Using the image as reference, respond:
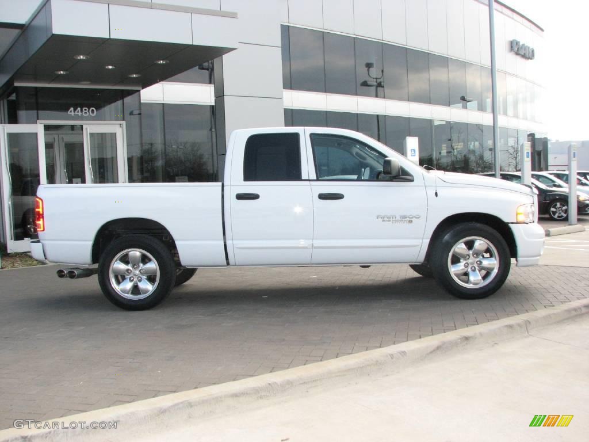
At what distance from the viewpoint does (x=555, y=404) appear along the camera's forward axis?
4070 millimetres

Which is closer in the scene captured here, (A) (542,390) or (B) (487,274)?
(A) (542,390)

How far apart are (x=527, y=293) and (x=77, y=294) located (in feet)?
20.0

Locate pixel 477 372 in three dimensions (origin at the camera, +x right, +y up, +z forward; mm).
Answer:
(1454, -1198, 4738)

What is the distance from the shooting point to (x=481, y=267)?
23.3ft

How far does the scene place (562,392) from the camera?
4293mm

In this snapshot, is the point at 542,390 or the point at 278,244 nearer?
the point at 542,390

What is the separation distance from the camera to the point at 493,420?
3.82 m

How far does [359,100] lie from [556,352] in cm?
1783

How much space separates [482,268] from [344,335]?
7.55ft

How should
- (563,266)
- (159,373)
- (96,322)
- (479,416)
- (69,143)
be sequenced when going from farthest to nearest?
(69,143) → (563,266) → (96,322) → (159,373) → (479,416)

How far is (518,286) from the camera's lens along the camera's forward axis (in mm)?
7918

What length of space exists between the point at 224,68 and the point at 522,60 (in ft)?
80.4

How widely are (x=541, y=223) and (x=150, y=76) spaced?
12771mm

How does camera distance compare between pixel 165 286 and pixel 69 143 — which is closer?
pixel 165 286

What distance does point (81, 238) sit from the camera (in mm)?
7035

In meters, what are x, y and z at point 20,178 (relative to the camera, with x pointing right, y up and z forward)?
(-6.06, 0.93, 13.20)

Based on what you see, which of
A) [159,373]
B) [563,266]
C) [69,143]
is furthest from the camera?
[69,143]

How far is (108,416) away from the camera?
12.4 feet

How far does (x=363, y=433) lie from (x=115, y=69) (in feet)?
34.1

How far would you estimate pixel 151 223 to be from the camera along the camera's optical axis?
7113 millimetres

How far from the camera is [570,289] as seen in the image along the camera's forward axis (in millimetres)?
7504

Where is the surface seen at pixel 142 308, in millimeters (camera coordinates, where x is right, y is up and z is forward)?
(-1805, -1038, 7109)
